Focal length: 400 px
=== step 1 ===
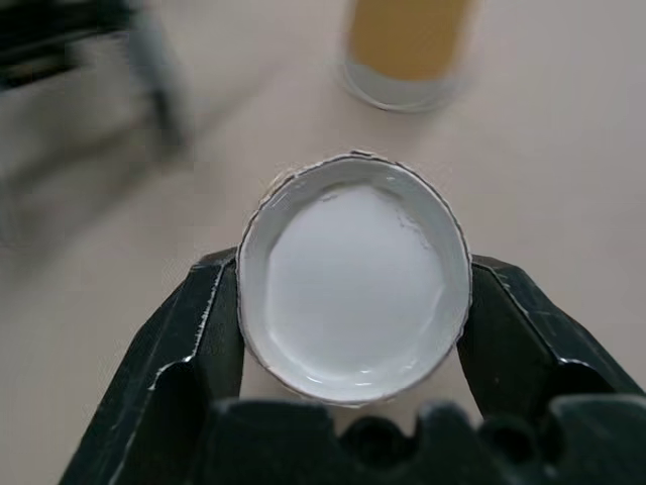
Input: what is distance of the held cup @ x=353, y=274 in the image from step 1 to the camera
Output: ~8.8 cm.
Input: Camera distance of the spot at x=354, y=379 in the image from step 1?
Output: ~8.2 cm.
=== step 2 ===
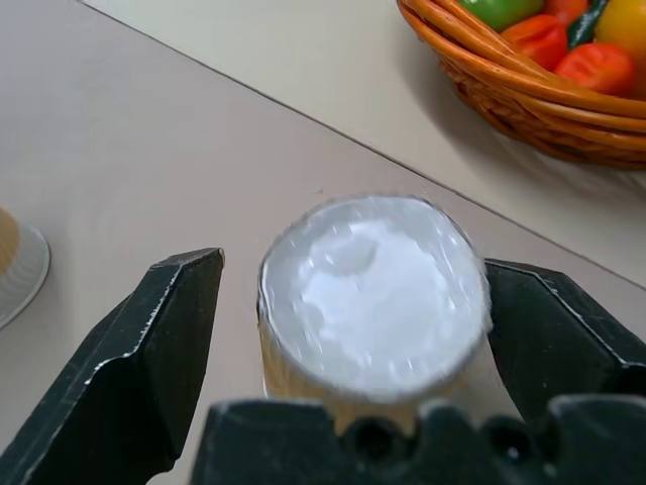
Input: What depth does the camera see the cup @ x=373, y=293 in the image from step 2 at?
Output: ~8.8 cm.
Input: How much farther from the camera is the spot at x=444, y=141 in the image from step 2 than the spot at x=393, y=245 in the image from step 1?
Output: 14.9 cm.
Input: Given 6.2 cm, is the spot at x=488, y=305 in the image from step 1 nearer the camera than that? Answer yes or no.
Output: No.
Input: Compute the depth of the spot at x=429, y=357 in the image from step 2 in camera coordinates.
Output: ~8.1 cm.
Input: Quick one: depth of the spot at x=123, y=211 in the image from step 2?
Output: ~21.7 cm.
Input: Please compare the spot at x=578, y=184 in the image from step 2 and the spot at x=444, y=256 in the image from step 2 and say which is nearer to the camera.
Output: The spot at x=444, y=256 in the image from step 2.
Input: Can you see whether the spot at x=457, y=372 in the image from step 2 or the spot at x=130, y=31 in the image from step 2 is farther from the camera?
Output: The spot at x=130, y=31 in the image from step 2.
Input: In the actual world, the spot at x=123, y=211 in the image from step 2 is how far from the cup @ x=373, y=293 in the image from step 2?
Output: ~17.7 cm.
